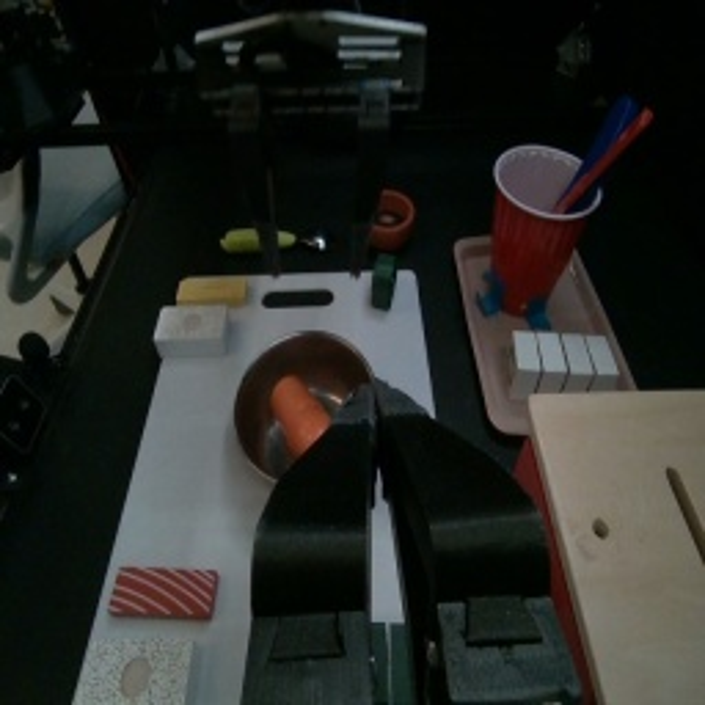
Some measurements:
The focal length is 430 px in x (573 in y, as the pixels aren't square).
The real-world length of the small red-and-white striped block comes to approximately 73 mm.
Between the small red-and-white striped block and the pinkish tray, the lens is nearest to the small red-and-white striped block.
